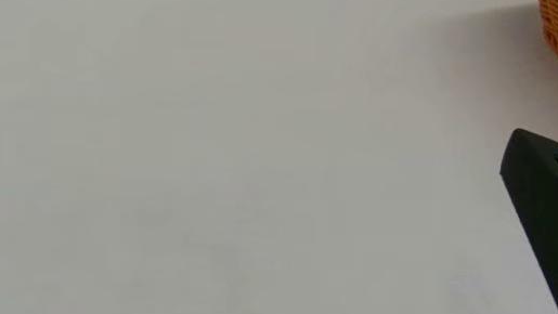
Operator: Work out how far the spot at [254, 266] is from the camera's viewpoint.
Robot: 36.0 cm
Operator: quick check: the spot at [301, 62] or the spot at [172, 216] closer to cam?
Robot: the spot at [172, 216]
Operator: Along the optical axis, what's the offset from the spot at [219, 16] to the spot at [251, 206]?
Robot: -14.4 cm
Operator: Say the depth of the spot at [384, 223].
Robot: 38.1 cm
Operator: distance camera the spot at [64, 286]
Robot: 35.2 cm
